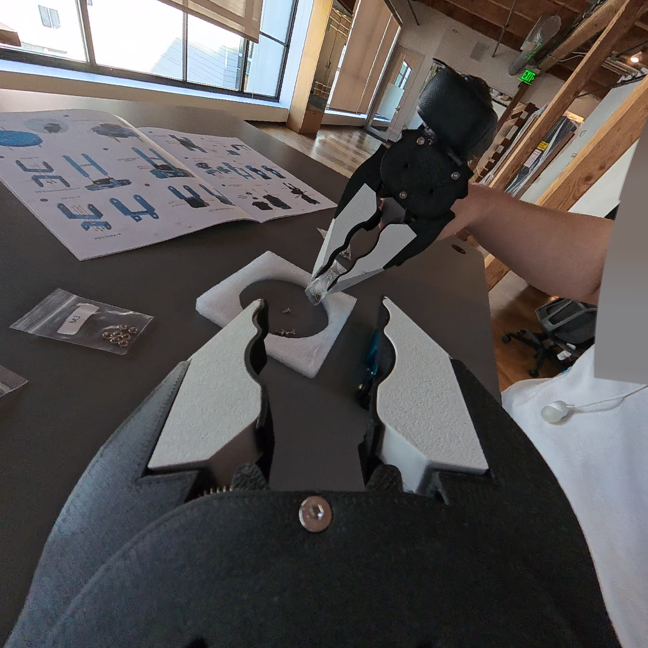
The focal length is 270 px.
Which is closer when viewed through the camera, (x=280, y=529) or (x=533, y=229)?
(x=280, y=529)

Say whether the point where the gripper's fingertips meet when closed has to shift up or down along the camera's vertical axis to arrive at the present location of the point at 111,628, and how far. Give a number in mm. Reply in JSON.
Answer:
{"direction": "down", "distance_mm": 57}

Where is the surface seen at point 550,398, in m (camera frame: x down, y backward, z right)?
(0.067, -0.242, 0.202)

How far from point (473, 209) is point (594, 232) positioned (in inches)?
5.40

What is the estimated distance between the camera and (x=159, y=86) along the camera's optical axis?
3.349m

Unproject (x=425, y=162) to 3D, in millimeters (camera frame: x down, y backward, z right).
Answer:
(-135, -226, 84)

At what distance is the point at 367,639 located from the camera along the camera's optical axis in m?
0.037

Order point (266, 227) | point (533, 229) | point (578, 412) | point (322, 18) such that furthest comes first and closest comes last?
point (322, 18), point (266, 227), point (533, 229), point (578, 412)

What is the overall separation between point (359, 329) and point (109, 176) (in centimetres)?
33.2

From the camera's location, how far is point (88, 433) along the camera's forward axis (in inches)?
5.81

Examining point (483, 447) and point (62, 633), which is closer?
point (62, 633)

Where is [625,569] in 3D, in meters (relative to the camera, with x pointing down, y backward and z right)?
(0.138, -0.153, 0.169)

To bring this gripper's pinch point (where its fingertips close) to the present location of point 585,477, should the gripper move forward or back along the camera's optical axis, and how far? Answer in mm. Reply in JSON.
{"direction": "forward", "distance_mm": 31}

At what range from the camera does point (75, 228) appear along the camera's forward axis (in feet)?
0.806

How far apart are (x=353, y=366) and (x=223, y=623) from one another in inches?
8.51

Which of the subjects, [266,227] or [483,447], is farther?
[266,227]

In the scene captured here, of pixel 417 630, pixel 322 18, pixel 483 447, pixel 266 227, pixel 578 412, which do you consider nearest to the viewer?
pixel 417 630

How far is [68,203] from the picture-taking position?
263 mm

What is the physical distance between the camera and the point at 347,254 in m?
0.388

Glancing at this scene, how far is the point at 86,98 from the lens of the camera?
0.452 meters

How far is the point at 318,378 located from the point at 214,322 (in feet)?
0.321

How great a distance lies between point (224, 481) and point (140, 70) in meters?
4.807

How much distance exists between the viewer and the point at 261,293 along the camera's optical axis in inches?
10.81

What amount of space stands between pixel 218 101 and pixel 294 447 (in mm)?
5199

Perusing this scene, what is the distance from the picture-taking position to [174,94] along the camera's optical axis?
3.322 m

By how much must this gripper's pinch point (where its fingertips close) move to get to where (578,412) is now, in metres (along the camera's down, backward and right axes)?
(0.085, -0.062, 0.202)

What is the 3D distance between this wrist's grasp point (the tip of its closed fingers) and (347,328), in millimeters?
135
